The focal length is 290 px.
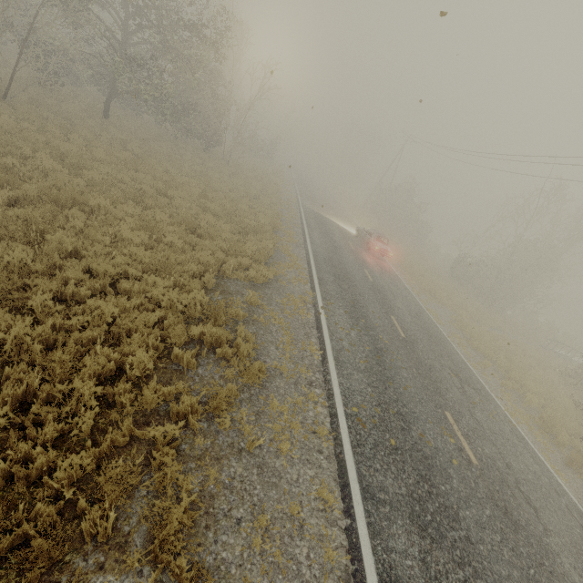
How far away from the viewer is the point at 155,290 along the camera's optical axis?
271 inches

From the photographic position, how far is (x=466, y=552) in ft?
16.4

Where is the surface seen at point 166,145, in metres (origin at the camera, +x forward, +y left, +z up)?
(20.23, 8.69, 10.15)

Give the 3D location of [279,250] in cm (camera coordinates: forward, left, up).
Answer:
(1391, 59, 193)

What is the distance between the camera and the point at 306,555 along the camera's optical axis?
4117mm

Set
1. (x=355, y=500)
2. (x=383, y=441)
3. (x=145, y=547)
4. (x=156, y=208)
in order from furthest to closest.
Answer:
1. (x=156, y=208)
2. (x=383, y=441)
3. (x=355, y=500)
4. (x=145, y=547)

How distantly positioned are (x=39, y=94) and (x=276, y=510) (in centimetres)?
2266

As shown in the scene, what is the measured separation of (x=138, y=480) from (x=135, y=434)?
823 millimetres

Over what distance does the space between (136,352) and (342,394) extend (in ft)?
15.2

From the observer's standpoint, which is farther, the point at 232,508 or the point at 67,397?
the point at 67,397

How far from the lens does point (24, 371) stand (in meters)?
4.36

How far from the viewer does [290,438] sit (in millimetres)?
5578

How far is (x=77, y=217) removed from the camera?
8141 millimetres

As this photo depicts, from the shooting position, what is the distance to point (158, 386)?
501 cm

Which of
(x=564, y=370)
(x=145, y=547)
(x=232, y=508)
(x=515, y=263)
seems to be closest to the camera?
(x=145, y=547)

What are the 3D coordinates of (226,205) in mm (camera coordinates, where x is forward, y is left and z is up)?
(14961, 3343, 4418)

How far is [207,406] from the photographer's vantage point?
5.02 meters

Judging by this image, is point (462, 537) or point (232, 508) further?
point (462, 537)

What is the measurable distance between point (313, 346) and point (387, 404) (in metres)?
2.44

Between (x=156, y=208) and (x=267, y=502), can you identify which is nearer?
(x=267, y=502)

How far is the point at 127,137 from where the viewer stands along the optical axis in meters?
17.1

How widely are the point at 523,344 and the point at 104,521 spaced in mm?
24721

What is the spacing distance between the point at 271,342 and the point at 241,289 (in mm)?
2422
